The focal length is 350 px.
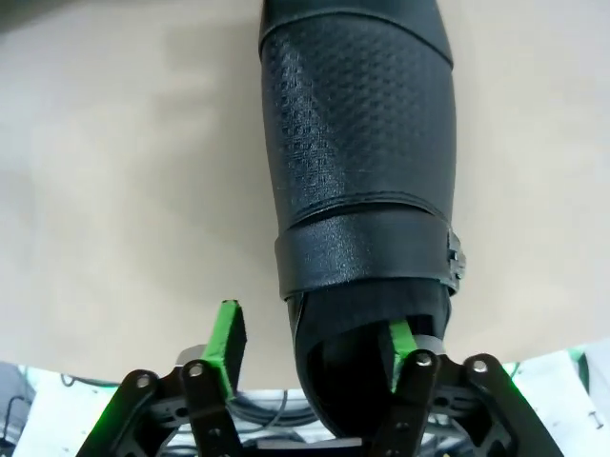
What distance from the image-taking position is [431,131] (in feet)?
0.38

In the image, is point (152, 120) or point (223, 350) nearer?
point (223, 350)

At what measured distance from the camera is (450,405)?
89 millimetres

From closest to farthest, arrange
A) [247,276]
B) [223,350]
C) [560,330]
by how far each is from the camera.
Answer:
[223,350] → [247,276] → [560,330]

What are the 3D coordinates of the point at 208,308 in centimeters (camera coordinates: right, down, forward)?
(-6.5, 4.7, 21.9)

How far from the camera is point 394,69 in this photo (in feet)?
0.36

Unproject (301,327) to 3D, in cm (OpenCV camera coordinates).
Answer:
(-0.1, 2.9, 11.0)

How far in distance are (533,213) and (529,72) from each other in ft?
0.31

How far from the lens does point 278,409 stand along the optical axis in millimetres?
489

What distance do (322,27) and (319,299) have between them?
0.10 m

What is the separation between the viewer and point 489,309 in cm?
23.5

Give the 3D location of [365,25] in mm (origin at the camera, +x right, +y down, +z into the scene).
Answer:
(21, -77, 107)

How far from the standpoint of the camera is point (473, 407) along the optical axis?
8.5cm

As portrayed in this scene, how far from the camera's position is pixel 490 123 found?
17.0 centimetres

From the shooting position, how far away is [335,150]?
108 mm

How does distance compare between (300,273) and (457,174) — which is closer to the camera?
(300,273)

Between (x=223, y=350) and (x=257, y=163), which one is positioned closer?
(x=223, y=350)

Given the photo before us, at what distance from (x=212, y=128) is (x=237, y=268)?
8.4cm

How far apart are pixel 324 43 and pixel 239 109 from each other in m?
0.07

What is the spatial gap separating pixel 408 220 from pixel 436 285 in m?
0.02

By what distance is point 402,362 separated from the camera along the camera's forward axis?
9.5 centimetres

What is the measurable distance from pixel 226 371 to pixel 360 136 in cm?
8.6

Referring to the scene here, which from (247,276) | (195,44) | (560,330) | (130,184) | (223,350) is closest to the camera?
(223,350)
